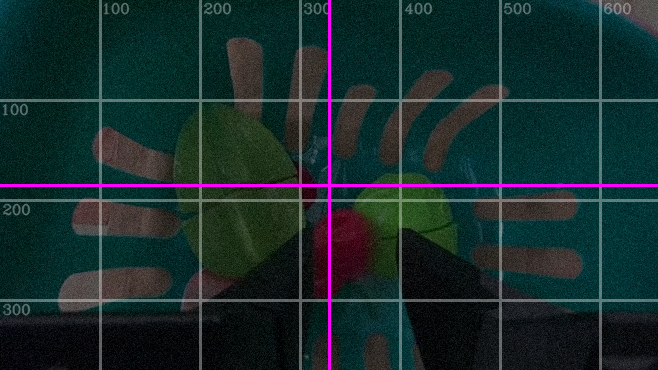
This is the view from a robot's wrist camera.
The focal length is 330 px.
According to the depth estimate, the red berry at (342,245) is 0.129 meters from the camera.
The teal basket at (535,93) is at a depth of 0.135 meters.
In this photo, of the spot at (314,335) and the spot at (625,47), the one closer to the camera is the spot at (625,47).
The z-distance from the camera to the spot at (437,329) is 0.076 meters.
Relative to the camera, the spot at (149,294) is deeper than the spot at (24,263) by 0.059 meters.
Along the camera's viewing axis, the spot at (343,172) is 0.179 meters out.
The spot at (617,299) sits 0.128 meters from the camera.
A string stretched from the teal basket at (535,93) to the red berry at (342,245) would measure 0.100 meters.
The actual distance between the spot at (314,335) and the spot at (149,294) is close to 0.079 meters.
